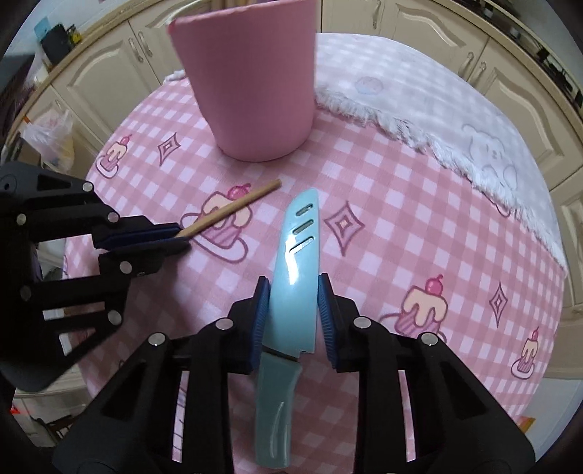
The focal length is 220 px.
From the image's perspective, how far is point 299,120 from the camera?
5.36 inches

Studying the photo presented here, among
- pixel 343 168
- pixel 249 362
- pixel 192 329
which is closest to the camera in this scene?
pixel 249 362

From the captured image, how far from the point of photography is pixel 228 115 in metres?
0.114

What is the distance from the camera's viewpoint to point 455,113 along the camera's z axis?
17.0 cm

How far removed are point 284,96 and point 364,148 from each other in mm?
77

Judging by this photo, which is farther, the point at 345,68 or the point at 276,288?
the point at 345,68

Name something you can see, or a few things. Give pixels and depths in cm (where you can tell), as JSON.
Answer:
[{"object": "plastic bag", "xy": [47, 138]}, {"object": "white fringed cloth", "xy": [437, 109], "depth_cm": 17.1}, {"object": "round table", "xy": [456, 226], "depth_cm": 13.5}, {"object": "light blue knife", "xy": [294, 277], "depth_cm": 12.3}]

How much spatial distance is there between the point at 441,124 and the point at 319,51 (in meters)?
0.160

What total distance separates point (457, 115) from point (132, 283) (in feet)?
1.096

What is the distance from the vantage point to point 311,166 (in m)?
0.154

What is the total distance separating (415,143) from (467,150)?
0.201 feet

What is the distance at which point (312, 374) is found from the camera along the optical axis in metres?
0.110

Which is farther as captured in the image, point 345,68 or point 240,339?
point 345,68

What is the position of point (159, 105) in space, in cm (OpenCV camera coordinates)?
(-14.9, -13.1, 19.1)

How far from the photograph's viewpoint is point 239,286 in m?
0.129

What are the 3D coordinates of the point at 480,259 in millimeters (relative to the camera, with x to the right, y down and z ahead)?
(141, 26, 126)

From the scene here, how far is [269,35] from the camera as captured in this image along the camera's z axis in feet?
0.231

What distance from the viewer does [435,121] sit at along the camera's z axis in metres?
0.165
